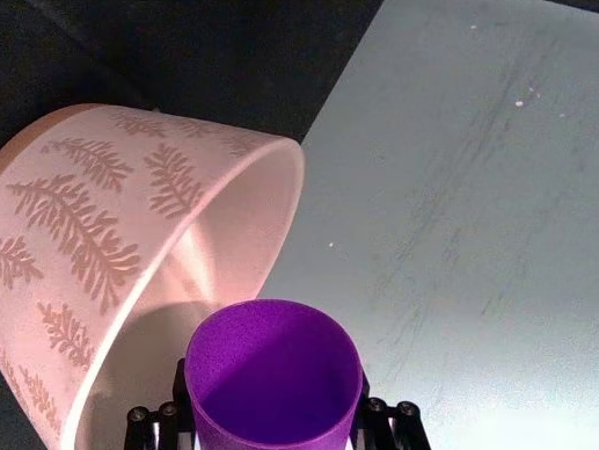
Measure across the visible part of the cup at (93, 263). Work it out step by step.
Actual span ~ 9.9 cm
Endpoints: (4, 375), (208, 122)
Span in pixels = sqrt((208 - 4)**2 + (375 - 122)**2) = 325 px
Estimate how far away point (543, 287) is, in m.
0.629
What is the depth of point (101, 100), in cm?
18.0
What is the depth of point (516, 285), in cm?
63.8
